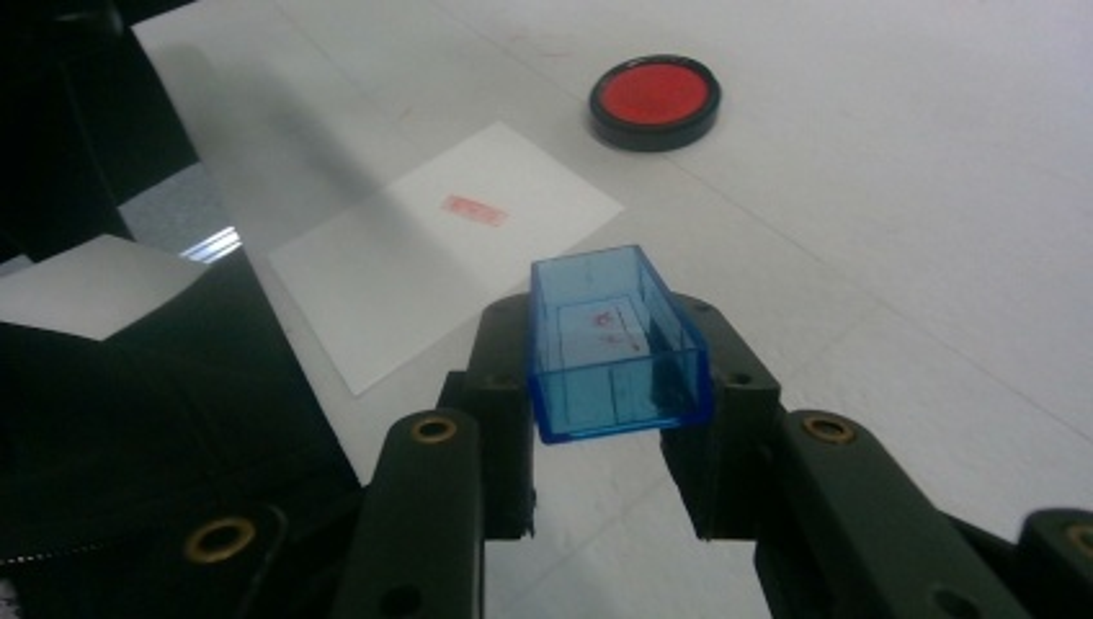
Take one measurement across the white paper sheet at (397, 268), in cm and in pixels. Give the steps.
True span ≈ 14.5 cm
Edge pixels: (311, 326), (555, 163)
Span in pixels = √((555 - 311)² + (326 - 163)²) = 293 px
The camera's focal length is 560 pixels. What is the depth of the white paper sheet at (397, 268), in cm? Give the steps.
Distance = focal length × true span / span in pixels = 560 × 14.5 / 293 = 27.7 cm
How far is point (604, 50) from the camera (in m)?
0.351
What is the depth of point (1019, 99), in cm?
27.4
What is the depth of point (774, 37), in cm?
33.4
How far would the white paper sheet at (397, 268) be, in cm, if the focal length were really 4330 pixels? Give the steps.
Distance = focal length × true span / span in pixels = 4330 × 14.5 / 293 = 214.3 cm
